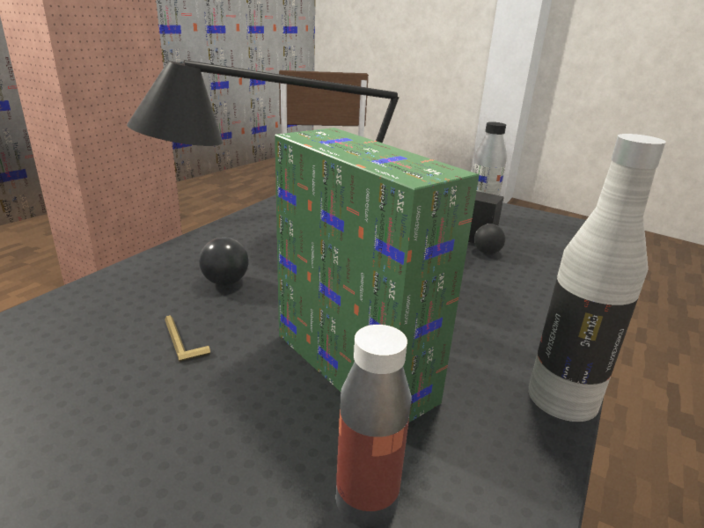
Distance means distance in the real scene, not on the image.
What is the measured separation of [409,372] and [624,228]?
18.7 cm

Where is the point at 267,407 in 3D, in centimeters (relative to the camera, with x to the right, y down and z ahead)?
(-7.1, 12.0, 42.4)

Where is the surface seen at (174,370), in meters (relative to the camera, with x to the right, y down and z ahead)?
(-0.162, 0.097, 0.461)

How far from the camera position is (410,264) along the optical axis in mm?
336

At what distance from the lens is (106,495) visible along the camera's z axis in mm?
342

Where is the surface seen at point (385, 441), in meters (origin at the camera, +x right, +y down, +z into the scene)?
(0.020, 0.104, 0.297)

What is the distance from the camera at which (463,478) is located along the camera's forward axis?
36.9 cm

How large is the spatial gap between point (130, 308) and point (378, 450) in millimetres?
363

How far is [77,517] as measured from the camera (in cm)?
32.7

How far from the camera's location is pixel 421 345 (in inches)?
15.06

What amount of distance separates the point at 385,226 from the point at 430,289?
0.059 meters

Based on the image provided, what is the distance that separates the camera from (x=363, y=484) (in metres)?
0.313

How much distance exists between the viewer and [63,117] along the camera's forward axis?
5.434ft

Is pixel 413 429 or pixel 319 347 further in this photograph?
pixel 319 347

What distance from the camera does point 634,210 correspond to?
357mm

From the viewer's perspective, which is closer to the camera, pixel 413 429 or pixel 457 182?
pixel 457 182

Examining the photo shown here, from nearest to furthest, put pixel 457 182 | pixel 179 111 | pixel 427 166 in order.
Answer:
pixel 457 182, pixel 427 166, pixel 179 111

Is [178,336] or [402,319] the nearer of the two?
[402,319]

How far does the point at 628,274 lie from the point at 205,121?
532mm

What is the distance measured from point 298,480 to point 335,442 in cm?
4.5

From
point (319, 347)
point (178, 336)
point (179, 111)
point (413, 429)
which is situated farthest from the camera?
point (179, 111)

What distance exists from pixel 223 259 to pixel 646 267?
412 millimetres

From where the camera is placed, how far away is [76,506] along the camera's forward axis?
0.333 meters
